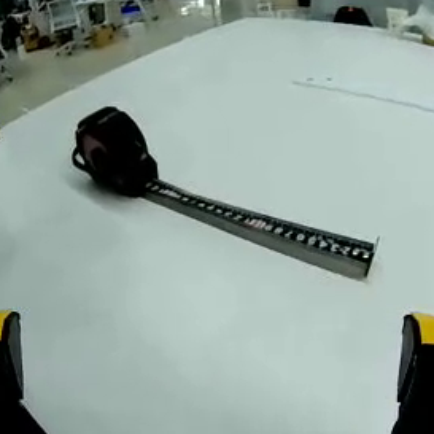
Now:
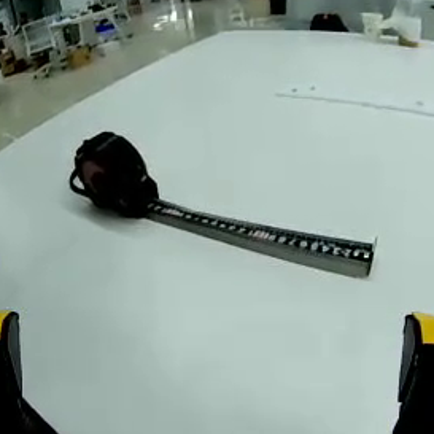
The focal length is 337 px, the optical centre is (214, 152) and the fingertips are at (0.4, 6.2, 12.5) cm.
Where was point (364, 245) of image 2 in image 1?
[365, 245]
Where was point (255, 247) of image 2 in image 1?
[251, 236]
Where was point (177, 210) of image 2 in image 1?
[174, 192]
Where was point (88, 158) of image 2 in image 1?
[88, 132]
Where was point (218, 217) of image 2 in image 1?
[215, 201]
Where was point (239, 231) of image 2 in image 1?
[235, 218]
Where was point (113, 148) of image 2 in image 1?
[114, 123]
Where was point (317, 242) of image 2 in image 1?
[315, 236]
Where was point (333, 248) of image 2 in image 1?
[331, 245]
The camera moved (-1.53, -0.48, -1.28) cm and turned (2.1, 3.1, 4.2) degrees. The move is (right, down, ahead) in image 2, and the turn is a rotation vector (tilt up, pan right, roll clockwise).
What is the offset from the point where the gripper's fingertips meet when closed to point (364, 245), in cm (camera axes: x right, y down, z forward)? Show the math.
In image 1: (365, 245)
Lens distortion: too large to triangulate
Estimated depth ≈ 25.6 cm
Right of the camera ≈ 12.6 cm
Down from the camera ≈ 7.8 cm
From the fingertips = (right, down, depth) - fingertips = (12.6, 7.8, 25.6) - (0.4, 6.2, 12.5) = (12.2, 1.6, 13.1) cm
Between the fingers? no
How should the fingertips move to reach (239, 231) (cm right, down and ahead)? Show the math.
In image 1: (235, 218)
Lens distortion: small
Corrected for the turn = (235, 218) rotated by (-2.1, -3.1, -4.2) degrees = (222, 230)
Parallax in x = 222 - 239 = -17 px
Pixels from centre = 222 - 214 = 8 px
Depth = (focal length × move right - pixels from centre × move ahead) / parallax = (337 × (-1.53) - 8 × (-1.28)) / (-17) = (-515.61 - (-10.24)) / (-17) = -505.37 / (-17) = 29.7 cm
Right of the camera = (x - centre x) × depth / focal length = (239 - 214) × 29.7 / 337 = 2.2 cm
Down from the camera = (y - centre y) × depth / focal length = (231 - 152) × 29.7 / 337 = 7.0 cm
From the fingertips = (right, down, depth) - fingertips = (2.2, 7.0, 29.7) - (0.4, 6.2, 12.5) = (1.8, 0.8, 17.2) cm
Between the fingers? no
